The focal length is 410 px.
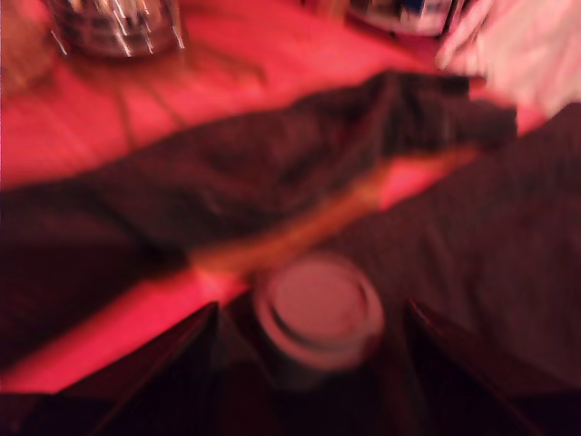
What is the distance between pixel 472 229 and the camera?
19.3 centimetres

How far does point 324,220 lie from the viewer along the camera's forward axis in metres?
0.199

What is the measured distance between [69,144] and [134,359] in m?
0.188

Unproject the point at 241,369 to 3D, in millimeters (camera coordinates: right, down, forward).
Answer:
(-17, 49, 137)

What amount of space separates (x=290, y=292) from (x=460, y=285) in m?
0.087

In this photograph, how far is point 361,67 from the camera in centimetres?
32.9

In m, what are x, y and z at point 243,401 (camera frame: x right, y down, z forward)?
(-0.016, 0.057, 0.130)

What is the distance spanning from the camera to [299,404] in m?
0.131

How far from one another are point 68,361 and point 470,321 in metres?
0.146

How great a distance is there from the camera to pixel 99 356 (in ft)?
0.468

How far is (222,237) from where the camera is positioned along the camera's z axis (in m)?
0.166

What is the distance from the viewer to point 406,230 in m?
0.184

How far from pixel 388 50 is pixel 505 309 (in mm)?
267

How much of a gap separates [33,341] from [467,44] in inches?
18.30

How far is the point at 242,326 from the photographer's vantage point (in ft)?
0.485

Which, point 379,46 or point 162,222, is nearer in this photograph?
point 162,222

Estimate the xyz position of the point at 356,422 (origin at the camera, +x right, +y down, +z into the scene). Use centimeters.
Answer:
(2.0, 6.3, 12.9)

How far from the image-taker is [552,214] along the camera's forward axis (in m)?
0.206

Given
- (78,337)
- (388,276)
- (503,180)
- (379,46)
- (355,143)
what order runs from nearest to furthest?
(78,337)
(388,276)
(355,143)
(503,180)
(379,46)

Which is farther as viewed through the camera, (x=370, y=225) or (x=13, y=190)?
(x=370, y=225)

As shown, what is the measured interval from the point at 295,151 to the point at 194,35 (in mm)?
213

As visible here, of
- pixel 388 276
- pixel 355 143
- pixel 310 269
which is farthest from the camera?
pixel 355 143

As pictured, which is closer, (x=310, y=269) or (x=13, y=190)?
(x=310, y=269)
